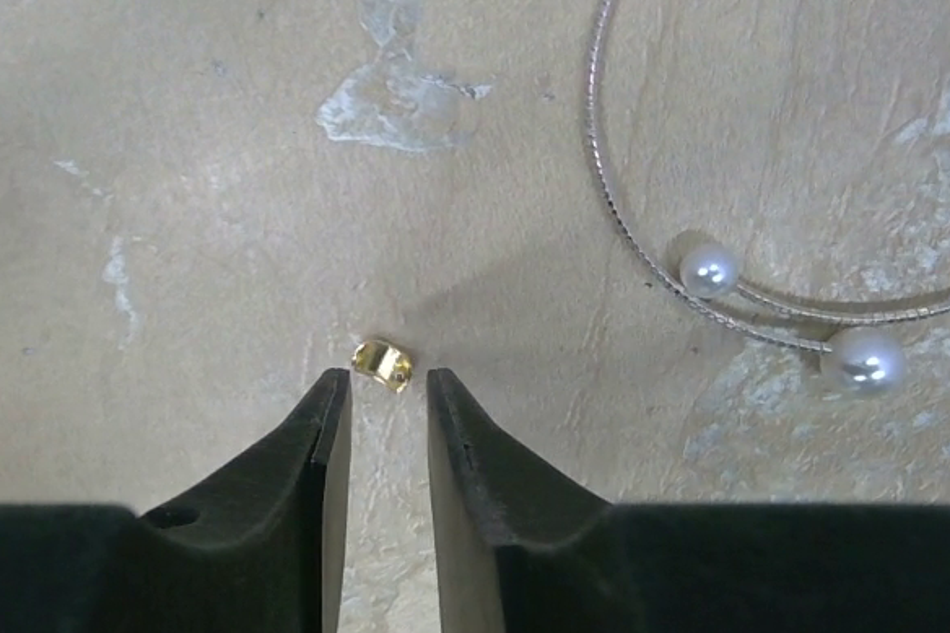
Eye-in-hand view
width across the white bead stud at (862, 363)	1.7 cm
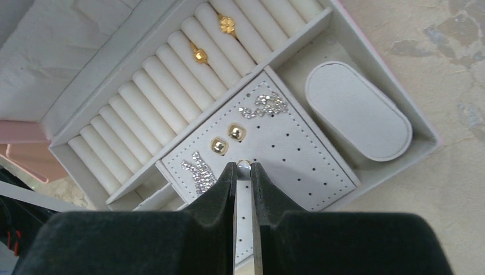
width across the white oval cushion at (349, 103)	3.4 cm
